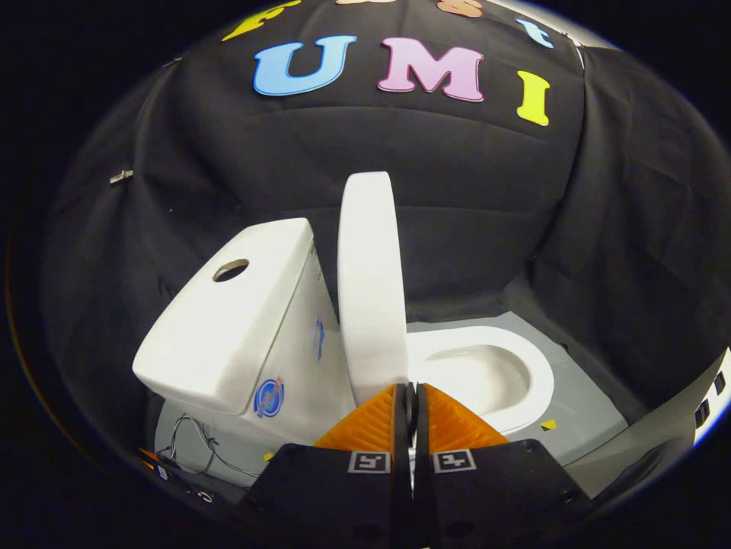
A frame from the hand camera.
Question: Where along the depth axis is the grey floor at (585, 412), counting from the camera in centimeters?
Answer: Its depth is about 56.5 cm.

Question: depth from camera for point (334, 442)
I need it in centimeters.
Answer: 8.1 cm from the camera.

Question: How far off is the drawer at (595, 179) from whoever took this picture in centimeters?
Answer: The camera can't see the drawer from here.

